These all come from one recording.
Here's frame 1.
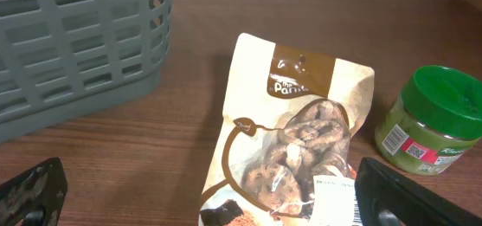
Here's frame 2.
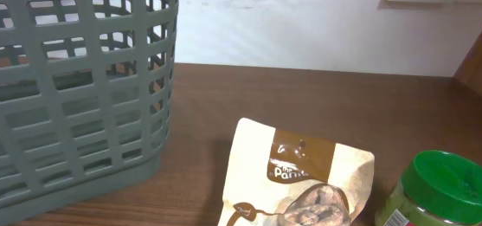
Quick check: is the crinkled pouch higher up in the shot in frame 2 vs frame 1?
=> No.
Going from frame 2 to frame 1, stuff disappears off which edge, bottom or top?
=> Top.
